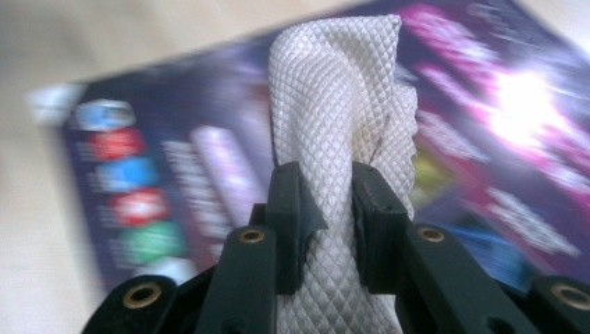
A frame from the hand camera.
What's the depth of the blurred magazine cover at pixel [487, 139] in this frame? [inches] approx. 5 inches
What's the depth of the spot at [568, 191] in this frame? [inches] approx. 5 inches
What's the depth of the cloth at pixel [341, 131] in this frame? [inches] approx. 3 inches
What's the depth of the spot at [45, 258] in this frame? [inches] approx. 4 inches
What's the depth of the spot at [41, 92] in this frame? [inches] approx. 5 inches
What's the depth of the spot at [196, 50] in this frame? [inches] approx. 6 inches
